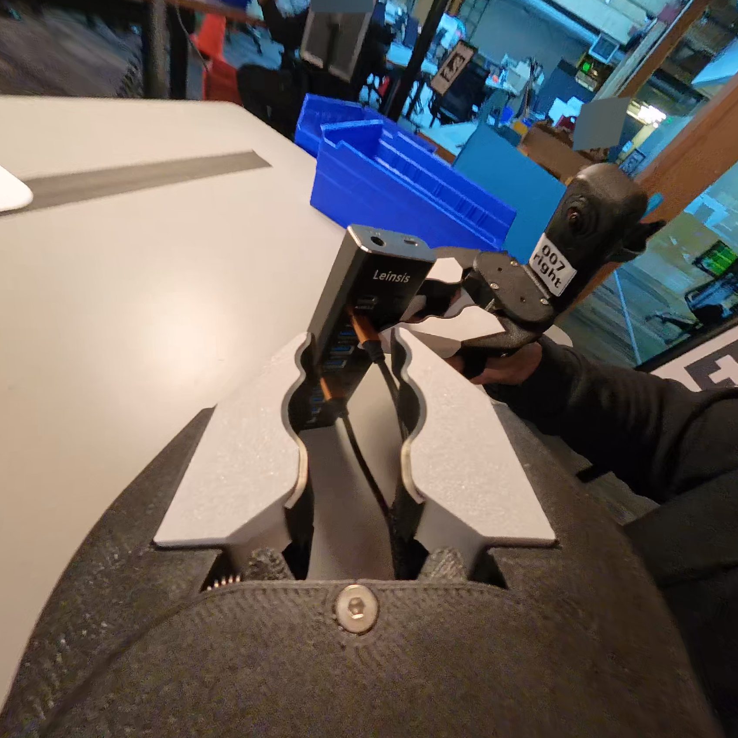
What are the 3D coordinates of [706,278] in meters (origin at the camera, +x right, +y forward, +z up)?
(3.596, 3.913, 0.967)

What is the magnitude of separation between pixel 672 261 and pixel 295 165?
508.8 centimetres

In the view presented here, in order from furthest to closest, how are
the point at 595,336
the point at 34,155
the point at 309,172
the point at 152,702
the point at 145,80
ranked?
the point at 595,336, the point at 145,80, the point at 309,172, the point at 34,155, the point at 152,702

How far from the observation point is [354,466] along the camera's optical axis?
0.284 meters

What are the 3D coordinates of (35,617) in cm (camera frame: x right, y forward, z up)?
(-15.8, 15.8, -11.7)

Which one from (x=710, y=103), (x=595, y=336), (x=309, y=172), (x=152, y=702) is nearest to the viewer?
(x=152, y=702)

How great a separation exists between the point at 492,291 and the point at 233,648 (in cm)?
25.3

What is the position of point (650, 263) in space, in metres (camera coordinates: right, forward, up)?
(3.426, 4.456, 1.290)

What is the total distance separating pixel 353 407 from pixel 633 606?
0.273 meters

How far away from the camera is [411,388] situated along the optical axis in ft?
0.336

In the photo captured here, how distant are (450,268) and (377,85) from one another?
578.1 cm

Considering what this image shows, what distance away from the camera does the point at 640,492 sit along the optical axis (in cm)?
43.4

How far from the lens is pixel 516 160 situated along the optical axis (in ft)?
2.493

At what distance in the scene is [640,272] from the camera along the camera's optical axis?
15.354 feet

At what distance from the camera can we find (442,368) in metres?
0.111

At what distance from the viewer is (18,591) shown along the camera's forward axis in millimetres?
161

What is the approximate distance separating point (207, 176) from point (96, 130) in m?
0.131

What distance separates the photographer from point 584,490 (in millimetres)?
74

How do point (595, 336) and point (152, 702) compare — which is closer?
point (152, 702)

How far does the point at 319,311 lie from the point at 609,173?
0.188 m

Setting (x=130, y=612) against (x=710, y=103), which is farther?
(x=710, y=103)

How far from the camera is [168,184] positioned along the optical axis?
0.412 meters

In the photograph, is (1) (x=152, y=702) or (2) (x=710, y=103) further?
(2) (x=710, y=103)
